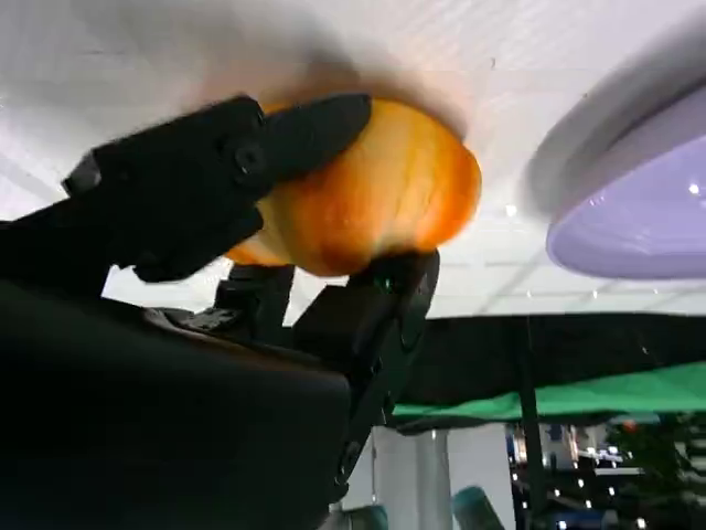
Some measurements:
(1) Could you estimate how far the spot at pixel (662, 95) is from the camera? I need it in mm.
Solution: 138 mm
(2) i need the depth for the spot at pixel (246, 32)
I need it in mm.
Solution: 112 mm
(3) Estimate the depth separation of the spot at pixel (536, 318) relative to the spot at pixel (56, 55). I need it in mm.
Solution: 654 mm
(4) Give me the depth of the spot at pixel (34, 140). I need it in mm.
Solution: 153 mm
